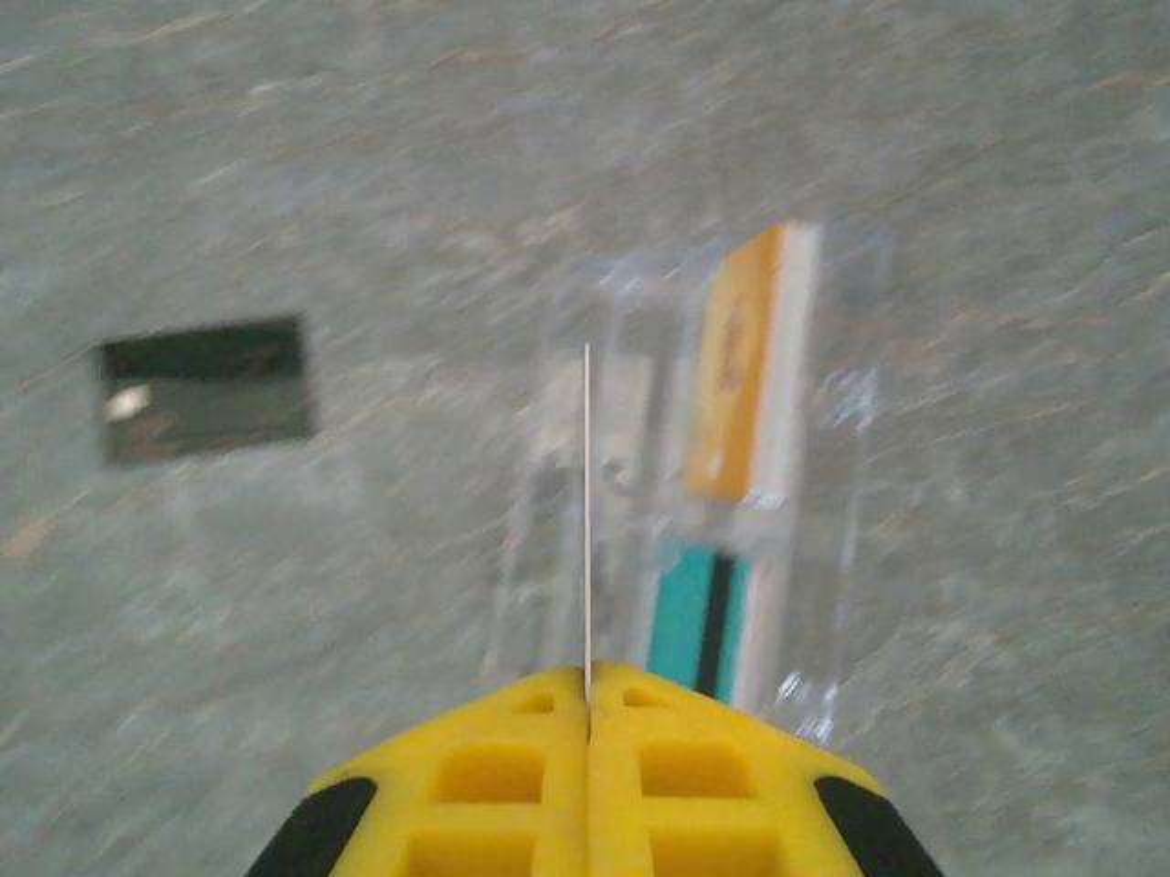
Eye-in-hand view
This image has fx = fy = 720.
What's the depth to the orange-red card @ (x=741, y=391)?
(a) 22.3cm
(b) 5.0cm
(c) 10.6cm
a

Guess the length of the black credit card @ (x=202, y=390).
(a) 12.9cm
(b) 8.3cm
b

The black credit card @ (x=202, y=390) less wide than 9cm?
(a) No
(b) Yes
b

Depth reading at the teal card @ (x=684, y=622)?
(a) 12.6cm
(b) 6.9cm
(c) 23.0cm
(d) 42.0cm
c

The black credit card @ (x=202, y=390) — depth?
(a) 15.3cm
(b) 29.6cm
b

